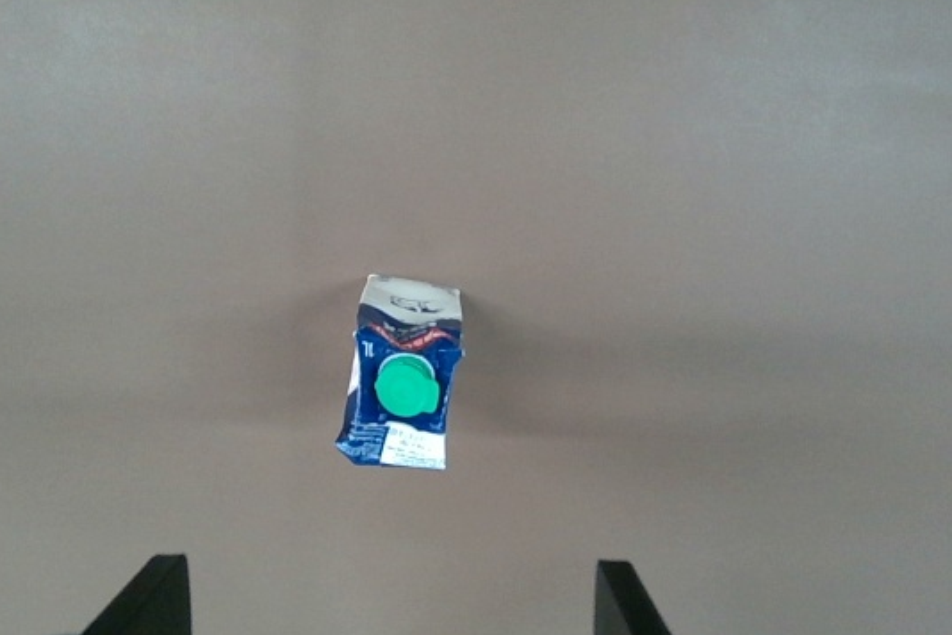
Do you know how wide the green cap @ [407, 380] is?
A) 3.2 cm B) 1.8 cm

A

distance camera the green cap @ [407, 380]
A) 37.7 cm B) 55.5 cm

A

